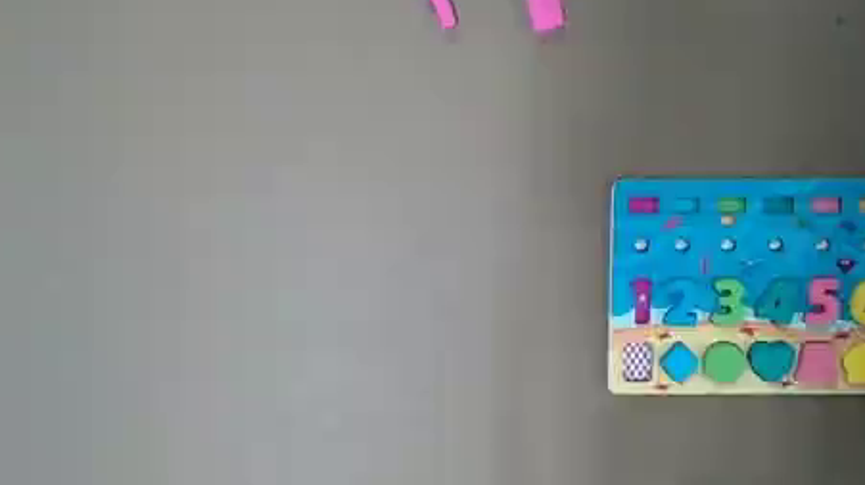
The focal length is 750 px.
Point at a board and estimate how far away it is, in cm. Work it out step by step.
Pixel: (752, 286)
Edges: (841, 179), (841, 392)
Size in pixels = 392 - 179 = 213 px
Actual size ≈ 17.6 cm
Depth = focal length × actual size / size in pixels = 750 × 17.6 / 213 = 62.0 cm
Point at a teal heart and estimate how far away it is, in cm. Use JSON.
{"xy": [773, 359], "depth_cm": 61.2}
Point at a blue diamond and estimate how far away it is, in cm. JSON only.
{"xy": [679, 363], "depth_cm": 61.5}
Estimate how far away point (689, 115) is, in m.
0.59
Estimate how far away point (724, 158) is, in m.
0.59
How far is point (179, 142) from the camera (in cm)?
59.9
